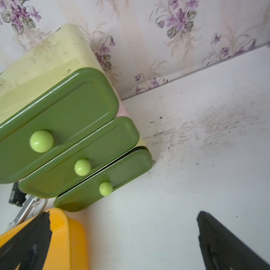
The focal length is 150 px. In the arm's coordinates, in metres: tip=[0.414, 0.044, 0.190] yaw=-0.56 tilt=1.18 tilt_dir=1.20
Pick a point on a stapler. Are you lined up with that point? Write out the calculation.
Stapler: at (15, 195)
Spot straight below the gripper: (173, 245)
Offset right in the picture ~ -0.374 m
Offset up in the picture ~ 0.107 m
Picture right, in the arm's axes = (cos(yaw), sin(yaw)) = (cos(-0.56), sin(-0.56)) = (0.847, -0.531)
Picture up, in the arm's axes = (-sin(yaw), cos(yaw)) = (0.531, 0.847)
Move = offset right * picture right + offset up * picture up = -0.374 * (0.847, -0.531) + 0.107 * (0.531, 0.847) = (-0.260, 0.289) m
Target = tip + move = (0.414, 0.044) + (-0.260, 0.289) = (0.154, 0.333) m
Distance to move = sqrt((-0.260)**2 + 0.289**2) = 0.389 m
Lined up (within 0.02 m)? 0.389 >= 0.02, so no
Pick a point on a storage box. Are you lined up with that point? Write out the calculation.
Storage box: at (71, 241)
Spot straight below the gripper: (173, 245)
Offset right in the picture ~ -0.143 m
Offset up in the picture ~ 0.005 m
Picture right, in the arm's axes = (cos(yaw), sin(yaw)) = (cos(-0.56), sin(-0.56)) = (0.847, -0.531)
Picture up, in the arm's axes = (-sin(yaw), cos(yaw)) = (0.531, 0.847)
Move = offset right * picture right + offset up * picture up = -0.143 * (0.847, -0.531) + 0.005 * (0.531, 0.847) = (-0.118, 0.080) m
Target = tip + move = (0.414, 0.044) + (-0.118, 0.080) = (0.296, 0.124) m
Distance to move = sqrt((-0.118)**2 + 0.080**2) = 0.143 m
Lined up (within 0.02 m)? 0.143 >= 0.02, so no
